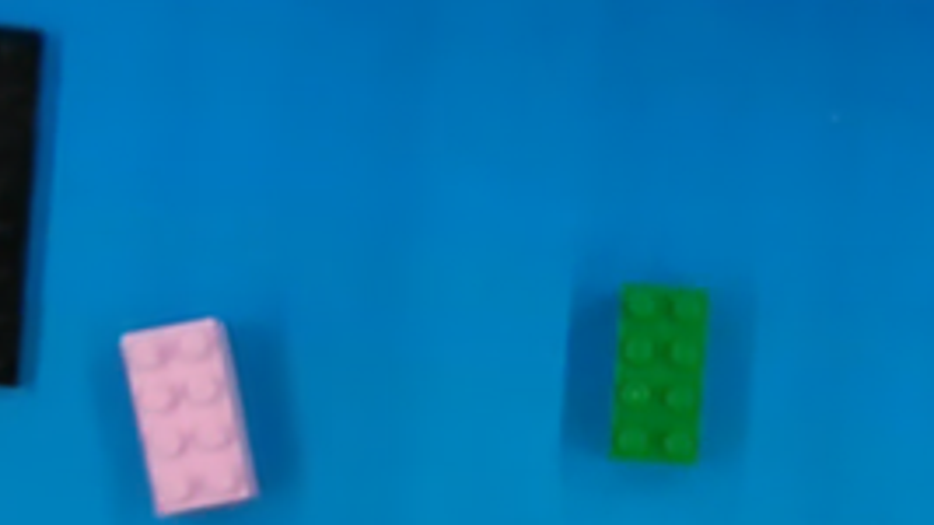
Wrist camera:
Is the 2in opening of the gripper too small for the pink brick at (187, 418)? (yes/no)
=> No.
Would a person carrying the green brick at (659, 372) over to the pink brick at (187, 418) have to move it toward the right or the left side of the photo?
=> Left.
